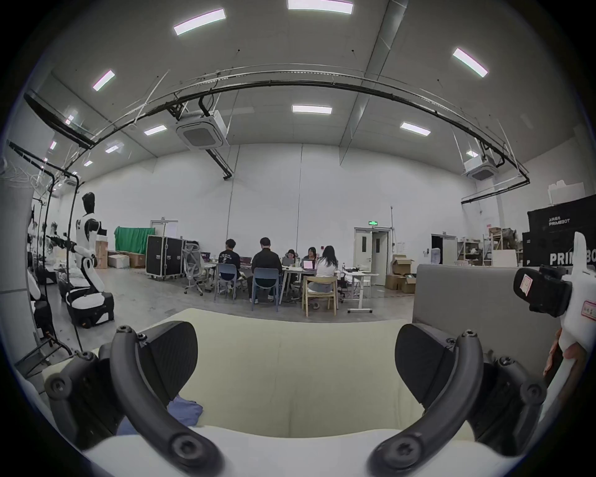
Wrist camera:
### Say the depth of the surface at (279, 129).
The camera is separated from the surface at (279, 129) by 564.5cm.

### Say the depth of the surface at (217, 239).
The camera is separated from the surface at (217, 239) by 611.2cm.

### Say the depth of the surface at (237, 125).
The camera is separated from the surface at (237, 125) by 529.9cm.

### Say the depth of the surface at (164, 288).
The camera is separated from the surface at (164, 288) by 336.9cm.

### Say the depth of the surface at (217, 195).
The camera is separated from the surface at (217, 195) by 626.7cm.

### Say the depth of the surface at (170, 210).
The camera is separated from the surface at (170, 210) by 617.4cm.

